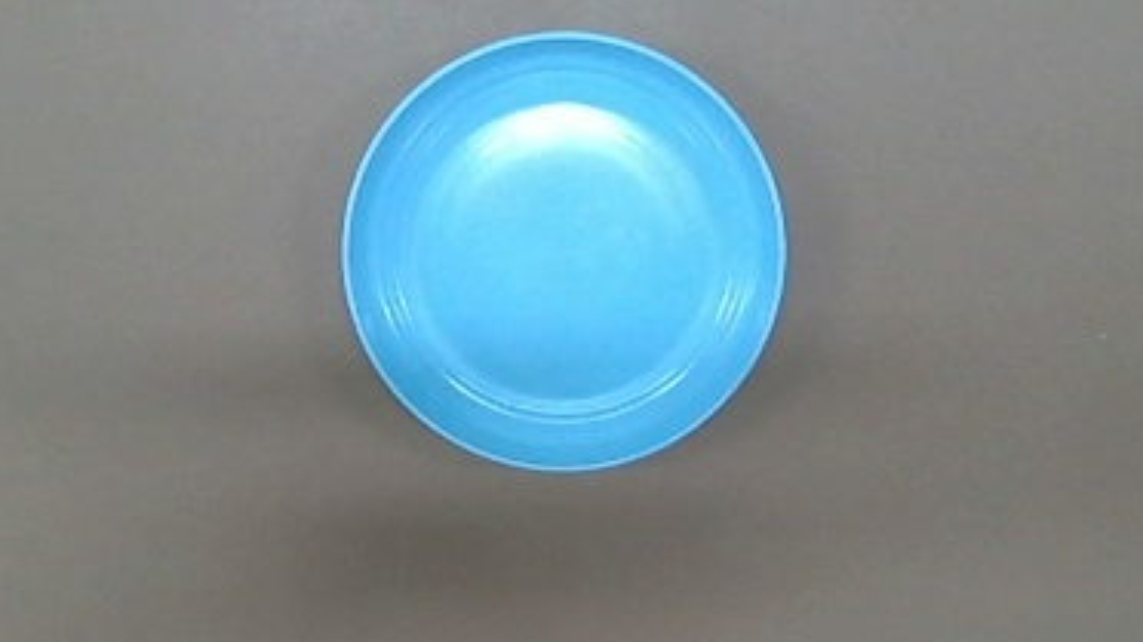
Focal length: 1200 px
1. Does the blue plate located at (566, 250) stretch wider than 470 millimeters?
No
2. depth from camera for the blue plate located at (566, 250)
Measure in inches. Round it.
22
